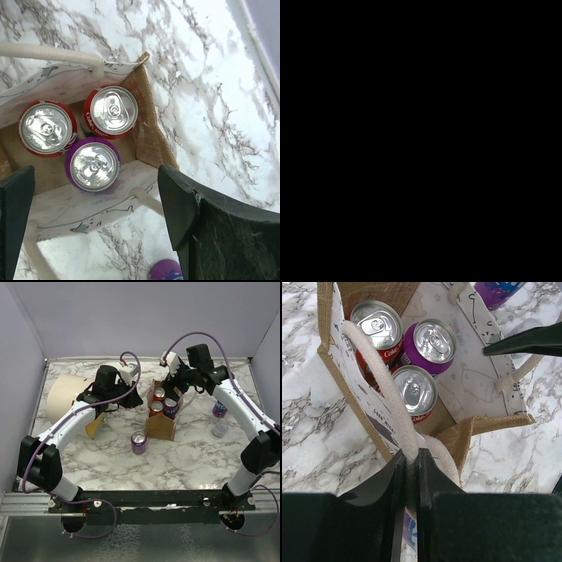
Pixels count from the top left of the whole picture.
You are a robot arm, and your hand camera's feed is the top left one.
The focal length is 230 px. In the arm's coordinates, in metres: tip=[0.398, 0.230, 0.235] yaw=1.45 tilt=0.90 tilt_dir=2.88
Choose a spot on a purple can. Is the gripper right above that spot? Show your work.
Purple can: at (93, 165)
Spot straight below the gripper: (83, 158)
Gap right in the image ≈ 0.011 m
Gap up in the image ≈ -0.009 m
Image right, in the arm's axes = (cos(yaw), sin(yaw)) = (cos(1.45), sin(1.45)) = (0.121, 0.993)
Image up, in the arm's axes = (-sin(yaw), cos(yaw)) = (-0.993, 0.121)
Move = gap right × image right + gap up × image up = 0.011 × (0.121, 0.993) + (-0.009) × (-0.993, 0.121) = (0.010, 0.010) m
Goal = tip + move = (0.398, 0.230) + (0.010, 0.010) = (0.408, 0.240) m
Distance to move = √(0.010² + 0.010²) = 0.014 m
Lined up (within 0.02 m)? 0.014 < 0.02, so yes
